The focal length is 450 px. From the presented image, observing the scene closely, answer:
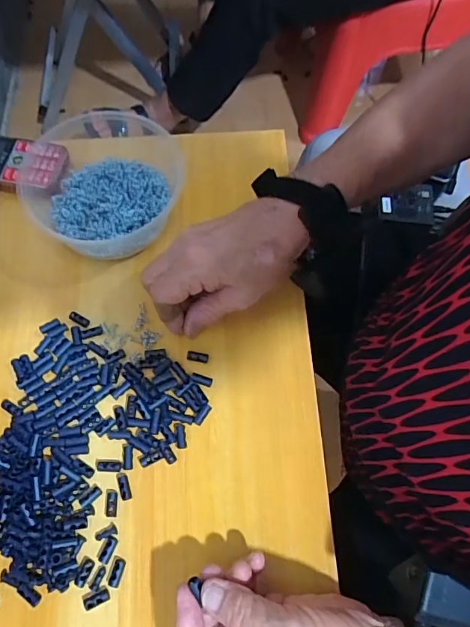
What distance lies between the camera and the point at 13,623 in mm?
289

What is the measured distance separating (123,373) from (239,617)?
0.666 feet

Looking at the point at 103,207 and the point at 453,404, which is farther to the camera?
the point at 103,207

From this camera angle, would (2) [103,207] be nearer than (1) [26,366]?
No

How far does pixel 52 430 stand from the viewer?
1.134ft

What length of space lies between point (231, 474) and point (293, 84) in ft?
3.83

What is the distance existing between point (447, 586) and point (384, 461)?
126 mm

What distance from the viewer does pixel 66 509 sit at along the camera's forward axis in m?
0.32

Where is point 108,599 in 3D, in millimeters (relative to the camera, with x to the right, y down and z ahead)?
(-91, 207, 298)

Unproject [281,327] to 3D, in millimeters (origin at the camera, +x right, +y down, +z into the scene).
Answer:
(38, 15, 392)

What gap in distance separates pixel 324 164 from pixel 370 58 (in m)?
0.80

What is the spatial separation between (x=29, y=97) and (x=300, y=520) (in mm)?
1315

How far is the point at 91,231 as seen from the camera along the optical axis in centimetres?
42.6

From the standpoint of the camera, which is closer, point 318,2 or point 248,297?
point 248,297

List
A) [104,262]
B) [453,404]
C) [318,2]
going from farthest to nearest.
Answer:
1. [318,2]
2. [104,262]
3. [453,404]

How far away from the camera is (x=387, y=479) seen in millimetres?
373

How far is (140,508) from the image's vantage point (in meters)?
0.33

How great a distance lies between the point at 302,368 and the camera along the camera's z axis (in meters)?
0.38

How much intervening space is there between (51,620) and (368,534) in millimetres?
279

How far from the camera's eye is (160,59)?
1.26 meters

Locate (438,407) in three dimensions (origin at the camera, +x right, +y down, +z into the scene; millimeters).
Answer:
(133, 64, 305)

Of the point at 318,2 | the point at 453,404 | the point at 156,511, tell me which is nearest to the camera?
the point at 453,404

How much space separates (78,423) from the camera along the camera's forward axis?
35.1 centimetres
